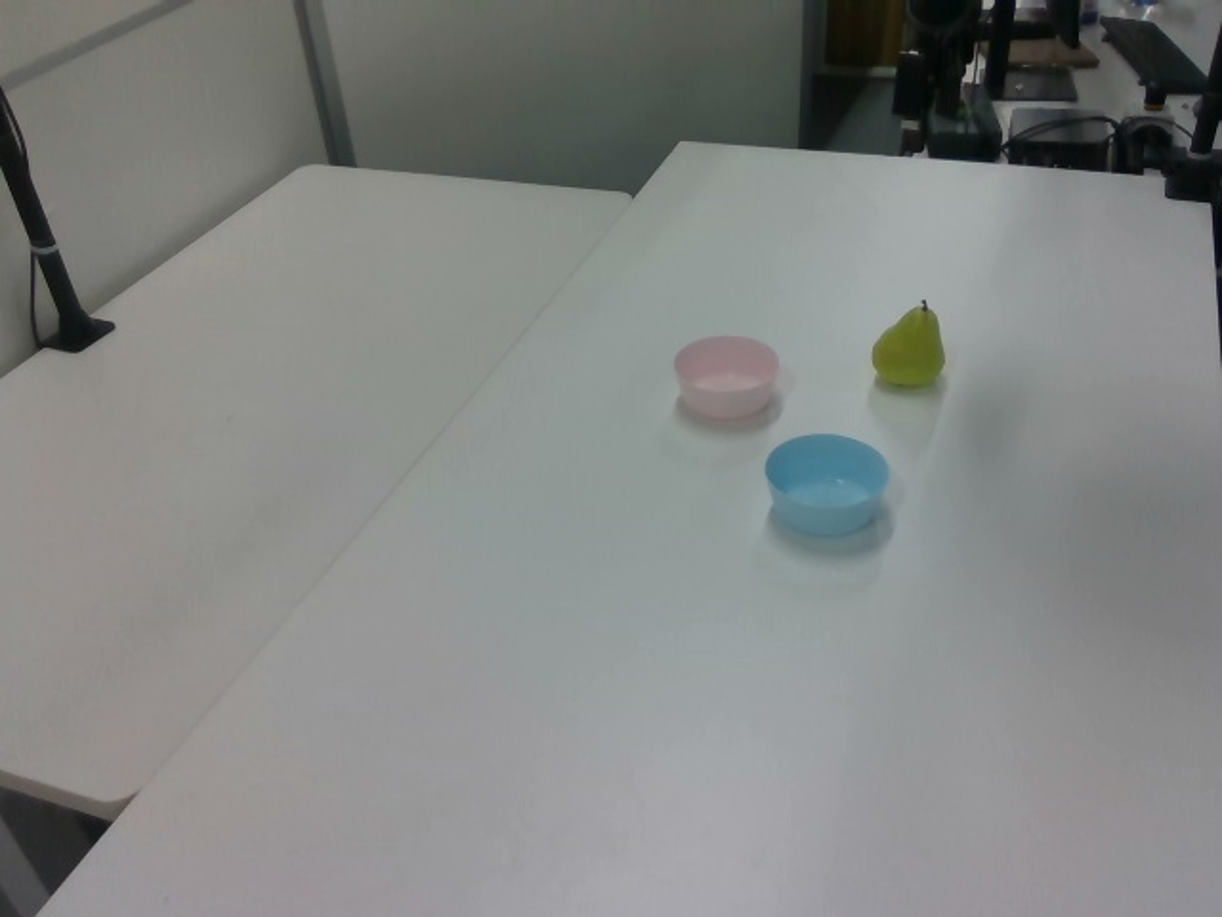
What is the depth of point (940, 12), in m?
1.061
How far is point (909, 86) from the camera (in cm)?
108.1
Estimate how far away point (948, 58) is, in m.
1.096
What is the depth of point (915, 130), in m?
1.119
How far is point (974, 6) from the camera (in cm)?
106.4
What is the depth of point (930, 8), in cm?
106.2
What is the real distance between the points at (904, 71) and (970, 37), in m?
0.132
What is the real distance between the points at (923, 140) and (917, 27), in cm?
10.5
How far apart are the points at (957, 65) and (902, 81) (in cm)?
10.2
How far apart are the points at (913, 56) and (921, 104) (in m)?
0.044
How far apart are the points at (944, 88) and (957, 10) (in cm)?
13.0
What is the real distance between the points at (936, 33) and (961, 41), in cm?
5.2
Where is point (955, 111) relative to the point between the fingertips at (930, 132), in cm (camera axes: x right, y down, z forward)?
3.0, -2.7, 1.8
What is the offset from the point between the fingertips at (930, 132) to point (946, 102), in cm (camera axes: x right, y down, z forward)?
2.0, -3.6, 1.8
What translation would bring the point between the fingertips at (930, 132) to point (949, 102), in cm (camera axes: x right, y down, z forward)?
2.4, -3.5, 1.5
